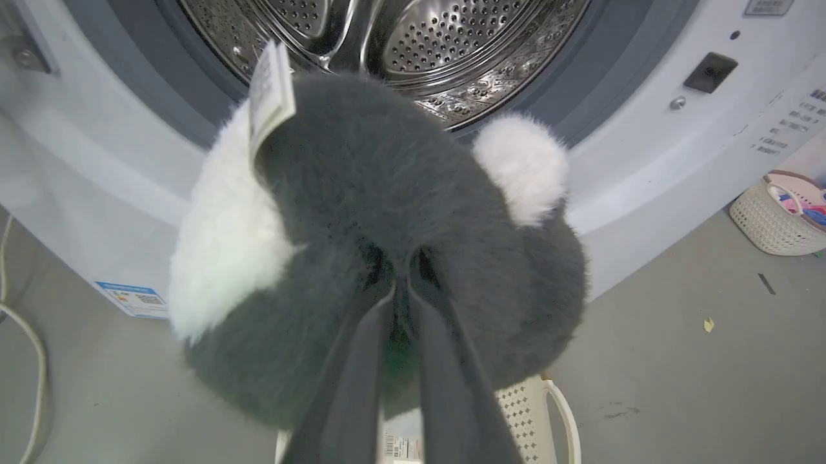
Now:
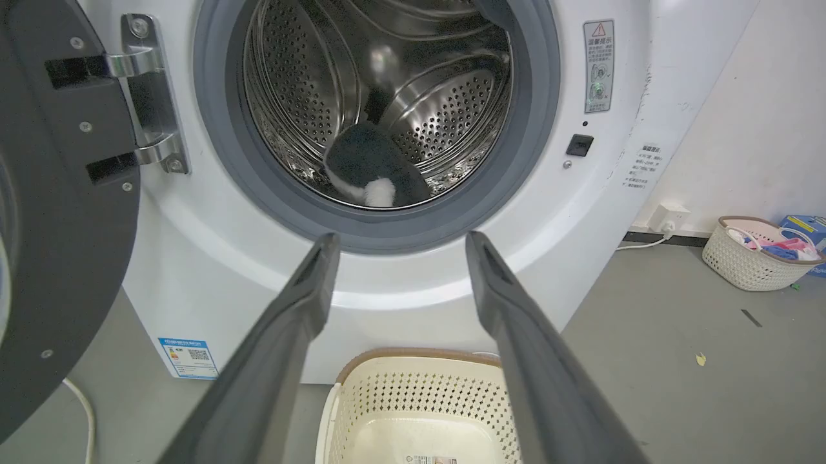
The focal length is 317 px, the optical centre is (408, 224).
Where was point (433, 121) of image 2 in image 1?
[458, 11]
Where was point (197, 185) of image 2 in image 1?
[71, 90]
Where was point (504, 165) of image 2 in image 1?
[577, 92]
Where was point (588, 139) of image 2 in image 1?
[728, 64]
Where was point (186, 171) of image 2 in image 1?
[47, 69]
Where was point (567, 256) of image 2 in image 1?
[627, 233]
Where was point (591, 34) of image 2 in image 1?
out of view
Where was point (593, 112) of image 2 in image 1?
[757, 15]
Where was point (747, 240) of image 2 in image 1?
[783, 198]
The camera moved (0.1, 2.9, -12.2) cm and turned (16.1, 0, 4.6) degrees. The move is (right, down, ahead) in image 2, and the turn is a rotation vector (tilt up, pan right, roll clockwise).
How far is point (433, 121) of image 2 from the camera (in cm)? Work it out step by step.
Match in image 1: (458, 11)
Lens distortion: small
With the camera's turn undone = (458, 11) rotated by (-16.1, 0, -4.6) degrees = (440, 119)
Parallax in x = 440 - 433 = 7 px, too small to triangulate
Depth by eye ~ 69.0 cm
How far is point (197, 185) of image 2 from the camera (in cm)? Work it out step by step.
Match in image 1: (71, 90)
Lens distortion: too large to triangulate
Depth by eye ~ 33.1 cm
